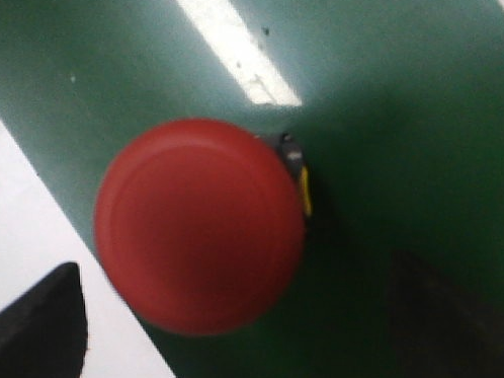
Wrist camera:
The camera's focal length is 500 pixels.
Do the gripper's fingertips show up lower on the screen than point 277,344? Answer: No.
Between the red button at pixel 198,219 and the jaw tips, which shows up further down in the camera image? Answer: The jaw tips are further down in the camera image.
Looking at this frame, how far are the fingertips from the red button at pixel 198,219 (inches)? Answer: The red button at pixel 198,219 sits 1.3 in from the gripper's fingertips.
